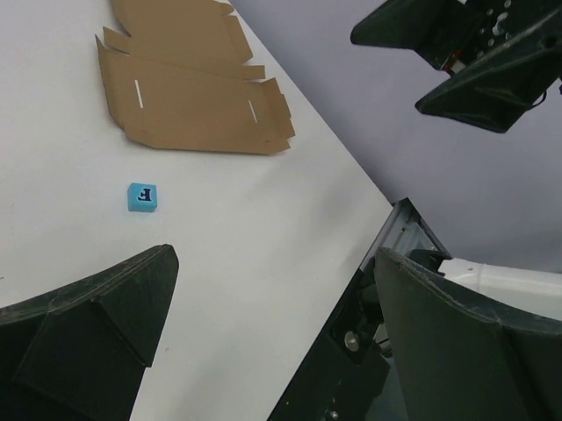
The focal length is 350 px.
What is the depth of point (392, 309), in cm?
12.5
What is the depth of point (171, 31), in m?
0.56
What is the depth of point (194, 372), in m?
0.38
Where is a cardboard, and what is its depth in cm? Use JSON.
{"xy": [180, 91], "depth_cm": 52.3}
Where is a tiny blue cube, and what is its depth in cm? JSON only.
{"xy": [141, 195], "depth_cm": 40.5}
